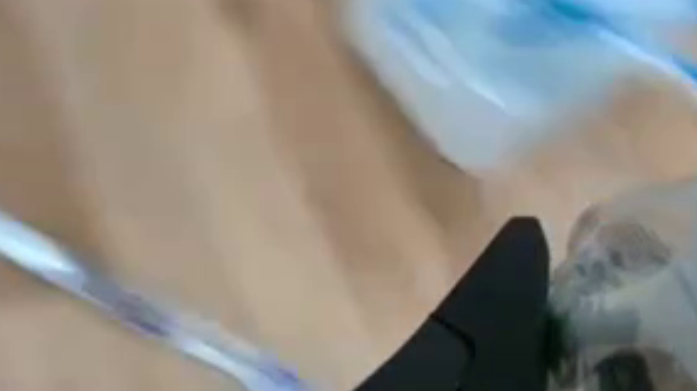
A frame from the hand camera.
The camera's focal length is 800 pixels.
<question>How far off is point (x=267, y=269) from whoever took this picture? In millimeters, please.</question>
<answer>roughly 380 mm</answer>
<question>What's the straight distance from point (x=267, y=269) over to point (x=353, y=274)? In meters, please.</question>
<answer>roughly 0.039 m</answer>
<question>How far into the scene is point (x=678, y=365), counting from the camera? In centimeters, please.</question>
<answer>roughly 6.4 cm</answer>
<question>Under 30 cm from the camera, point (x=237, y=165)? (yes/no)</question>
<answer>no</answer>
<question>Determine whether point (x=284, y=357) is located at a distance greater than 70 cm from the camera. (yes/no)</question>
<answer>no</answer>
